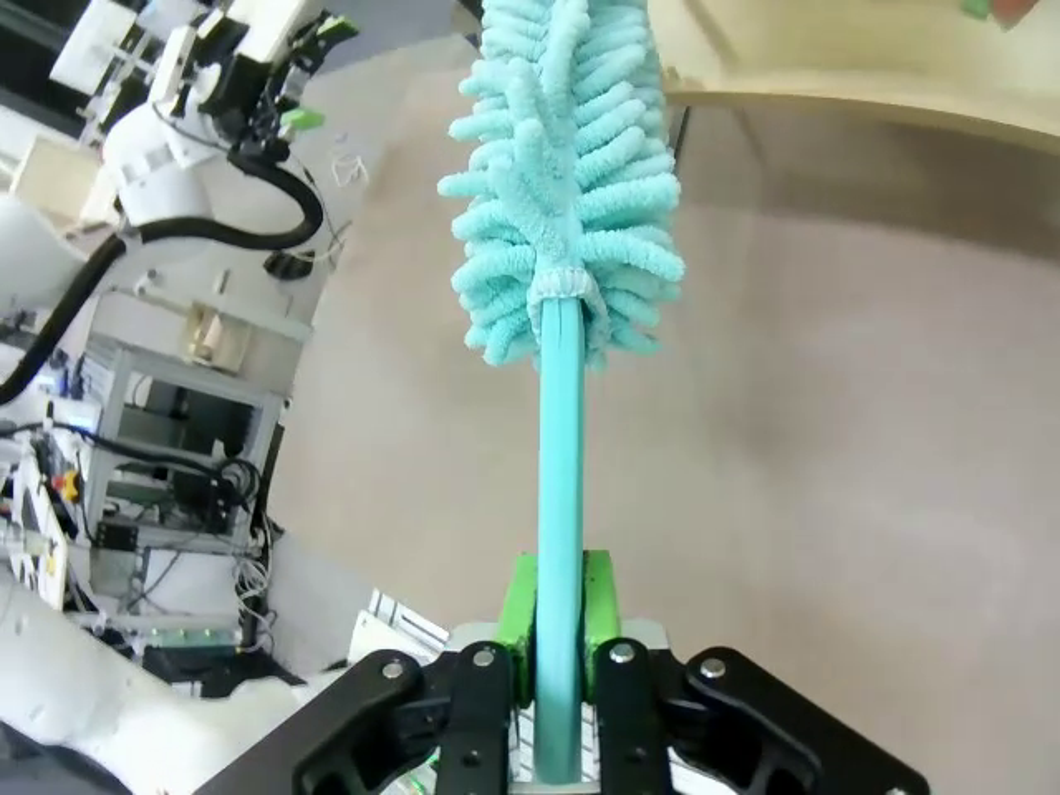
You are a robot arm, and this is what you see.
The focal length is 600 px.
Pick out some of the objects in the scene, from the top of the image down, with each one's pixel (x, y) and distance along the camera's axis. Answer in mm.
green object: [302, 118], 416 mm
green object: [602, 616], 116 mm
green object: [514, 631], 115 mm
green object: [159, 638], 1733 mm

